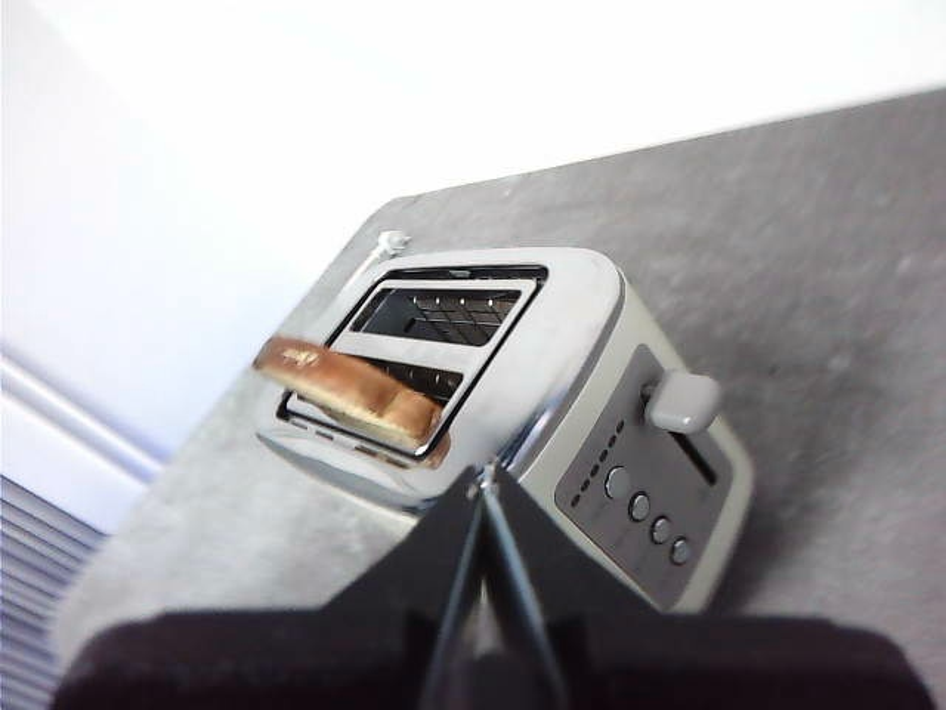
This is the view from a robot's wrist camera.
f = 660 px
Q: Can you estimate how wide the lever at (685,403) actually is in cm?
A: 3.3 centimetres.
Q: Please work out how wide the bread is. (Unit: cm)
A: 2.8 centimetres.
